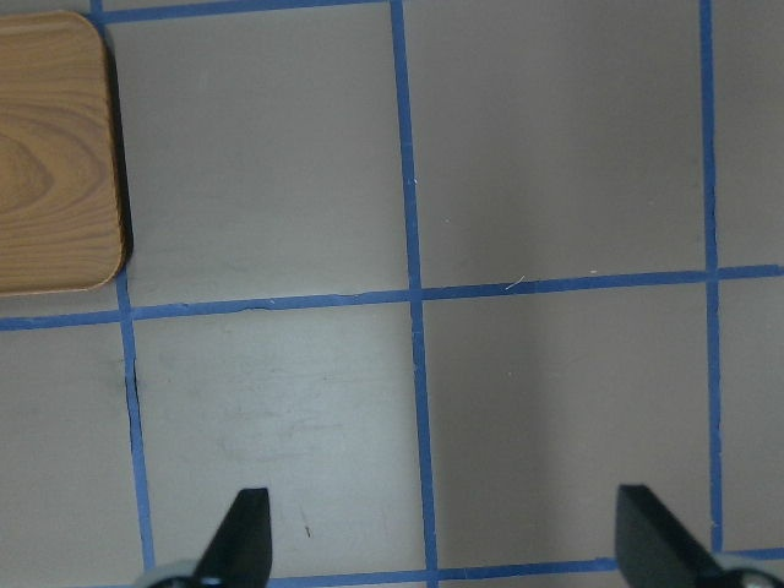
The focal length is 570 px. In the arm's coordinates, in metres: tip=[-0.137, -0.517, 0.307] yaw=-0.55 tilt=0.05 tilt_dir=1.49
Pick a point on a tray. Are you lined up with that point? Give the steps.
Tray: at (56, 158)
Going straight down, the gripper lands at: (419, 343)
Gap right in the picture ≈ -0.295 m
Gap up in the picture ≈ 0.154 m
Picture right, in the arm's axes = (cos(yaw), sin(yaw)) = (cos(-0.55), sin(-0.55)) = (0.853, -0.523)
Picture up, in the arm's axes = (-sin(yaw), cos(yaw)) = (0.523, 0.853)
Move = gap right × picture right + gap up × picture up = -0.295 × (0.853, -0.523) + 0.154 × (0.523, 0.853) = (-0.171, 0.286) m
Goal = tip + move = (-0.137, -0.517) + (-0.171, 0.286) = (-0.308, -0.231) m
Length of the move = √((-0.171)² + 0.286²) = 0.333 m
Lined up (within 0.02 m)? 0.333 ≥ 0.02, so no
